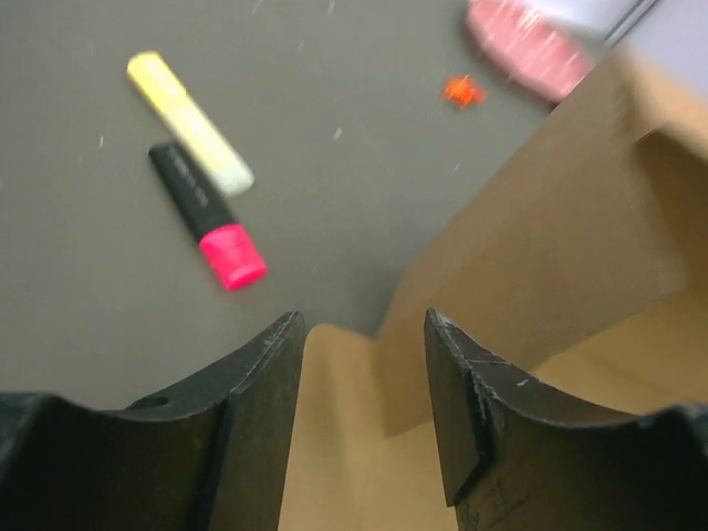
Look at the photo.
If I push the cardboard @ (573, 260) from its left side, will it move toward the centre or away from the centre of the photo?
away from the centre
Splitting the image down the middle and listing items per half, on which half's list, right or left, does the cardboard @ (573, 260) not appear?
left
